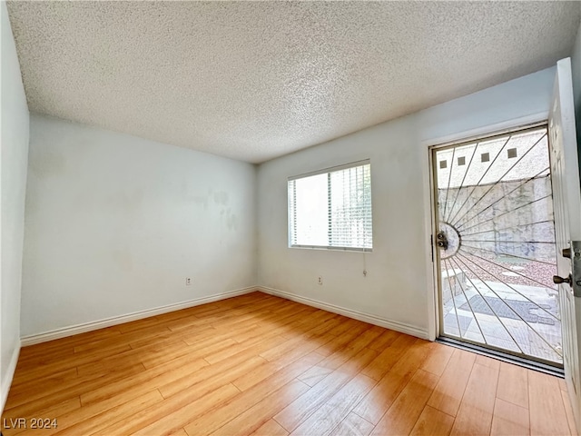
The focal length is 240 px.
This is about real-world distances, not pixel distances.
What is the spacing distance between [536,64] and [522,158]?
2.39ft

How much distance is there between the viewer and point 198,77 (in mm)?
1921

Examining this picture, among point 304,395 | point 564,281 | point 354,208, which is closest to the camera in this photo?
point 564,281

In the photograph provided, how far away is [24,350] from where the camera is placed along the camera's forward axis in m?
2.26

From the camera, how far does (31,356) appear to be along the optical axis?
2.14 m

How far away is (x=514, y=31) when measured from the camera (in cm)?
149

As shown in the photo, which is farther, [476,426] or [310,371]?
[310,371]

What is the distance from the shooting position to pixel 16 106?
5.87ft

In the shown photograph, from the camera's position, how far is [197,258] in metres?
3.64

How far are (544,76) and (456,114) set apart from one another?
0.59 metres

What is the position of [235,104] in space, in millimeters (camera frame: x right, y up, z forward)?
(-546, 1123, 2342)

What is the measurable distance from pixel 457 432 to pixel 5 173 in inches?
124

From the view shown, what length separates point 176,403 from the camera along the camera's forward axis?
1543 mm

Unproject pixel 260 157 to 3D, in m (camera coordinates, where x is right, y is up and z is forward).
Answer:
(-0.53, 1.05, 4.08)

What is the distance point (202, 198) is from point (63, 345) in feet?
7.50

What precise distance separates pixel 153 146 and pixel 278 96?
208 cm

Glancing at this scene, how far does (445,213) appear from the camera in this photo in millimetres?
2445

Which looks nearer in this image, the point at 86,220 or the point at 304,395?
the point at 304,395

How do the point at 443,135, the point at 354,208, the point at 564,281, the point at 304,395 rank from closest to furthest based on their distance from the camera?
the point at 564,281 → the point at 304,395 → the point at 443,135 → the point at 354,208

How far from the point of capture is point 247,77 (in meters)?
1.92

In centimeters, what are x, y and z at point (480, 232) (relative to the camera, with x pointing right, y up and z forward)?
(182, -13, 226)

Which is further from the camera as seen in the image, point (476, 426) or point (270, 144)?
point (270, 144)

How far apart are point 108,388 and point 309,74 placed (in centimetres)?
279
